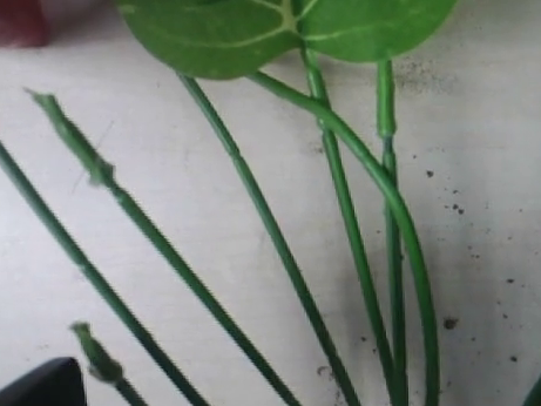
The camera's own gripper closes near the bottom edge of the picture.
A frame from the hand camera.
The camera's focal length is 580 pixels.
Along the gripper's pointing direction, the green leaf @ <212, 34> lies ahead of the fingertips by 2 centimetres.
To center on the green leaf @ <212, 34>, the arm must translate left.
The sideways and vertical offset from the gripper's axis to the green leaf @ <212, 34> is 2 centimetres to the left and 7 centimetres up.
